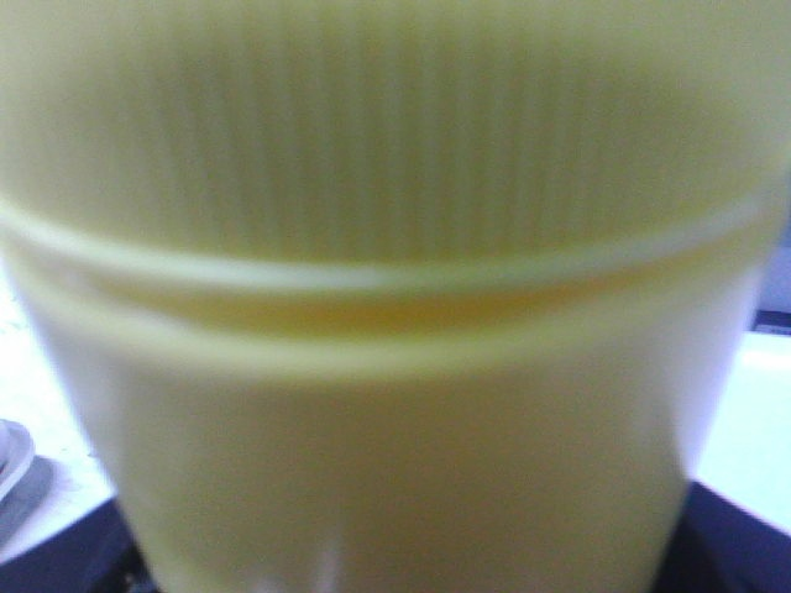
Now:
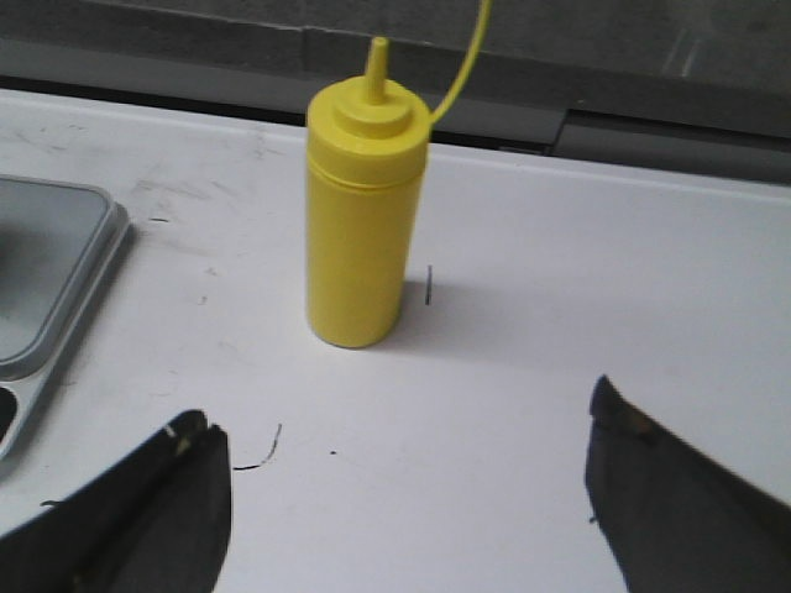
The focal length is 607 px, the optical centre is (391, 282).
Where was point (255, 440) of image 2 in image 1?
out of view
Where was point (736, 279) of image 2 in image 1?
out of view
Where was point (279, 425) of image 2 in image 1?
out of view
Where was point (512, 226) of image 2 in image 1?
out of view
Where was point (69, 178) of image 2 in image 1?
out of view
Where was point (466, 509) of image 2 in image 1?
out of view
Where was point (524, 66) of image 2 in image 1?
out of view
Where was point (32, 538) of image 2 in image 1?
on the gripper
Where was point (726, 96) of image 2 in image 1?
out of view
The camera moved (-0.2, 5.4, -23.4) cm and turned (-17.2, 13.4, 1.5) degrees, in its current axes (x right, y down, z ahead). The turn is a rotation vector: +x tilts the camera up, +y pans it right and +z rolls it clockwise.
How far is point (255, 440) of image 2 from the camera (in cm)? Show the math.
In image 1: out of view, so can't triangulate
Depth by eye ~ 36.1 cm
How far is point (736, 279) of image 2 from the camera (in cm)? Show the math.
In image 1: out of view, so can't triangulate
Depth by eye ~ 48.5 cm
